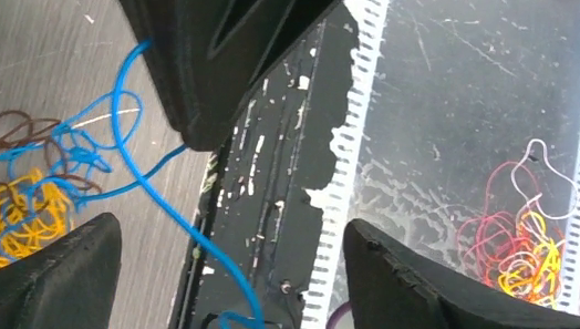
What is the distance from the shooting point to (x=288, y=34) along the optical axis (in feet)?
0.422

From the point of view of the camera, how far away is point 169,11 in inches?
3.65

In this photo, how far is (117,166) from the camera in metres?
0.336

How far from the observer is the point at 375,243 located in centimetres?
11.9

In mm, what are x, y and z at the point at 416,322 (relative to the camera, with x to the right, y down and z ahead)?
(23, 29, 91)

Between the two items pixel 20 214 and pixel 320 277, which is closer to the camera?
pixel 20 214

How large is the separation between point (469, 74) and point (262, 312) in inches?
13.06

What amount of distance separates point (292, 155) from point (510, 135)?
288 millimetres

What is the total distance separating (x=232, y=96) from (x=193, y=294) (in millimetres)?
270

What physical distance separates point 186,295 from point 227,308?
0.037 meters

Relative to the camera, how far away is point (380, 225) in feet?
1.519

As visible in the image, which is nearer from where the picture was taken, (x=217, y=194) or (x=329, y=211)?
(x=217, y=194)

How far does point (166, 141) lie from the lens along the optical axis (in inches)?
14.00

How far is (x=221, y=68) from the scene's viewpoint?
0.120 metres

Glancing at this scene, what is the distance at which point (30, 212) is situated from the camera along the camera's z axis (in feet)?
0.993

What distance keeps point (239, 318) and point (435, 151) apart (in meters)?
0.260

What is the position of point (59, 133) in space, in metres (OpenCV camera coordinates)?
(-0.159, -0.021, 0.314)

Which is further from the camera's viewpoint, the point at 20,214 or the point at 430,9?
the point at 430,9

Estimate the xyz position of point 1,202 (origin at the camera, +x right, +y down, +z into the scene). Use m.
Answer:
(-0.189, 0.025, 0.294)

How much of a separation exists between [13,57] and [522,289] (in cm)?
55.3

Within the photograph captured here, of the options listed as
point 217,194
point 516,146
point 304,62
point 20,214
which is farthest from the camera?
point 516,146

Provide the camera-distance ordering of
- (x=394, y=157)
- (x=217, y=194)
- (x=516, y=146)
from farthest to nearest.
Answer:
(x=516, y=146)
(x=394, y=157)
(x=217, y=194)

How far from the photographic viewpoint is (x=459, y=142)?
1.707 ft
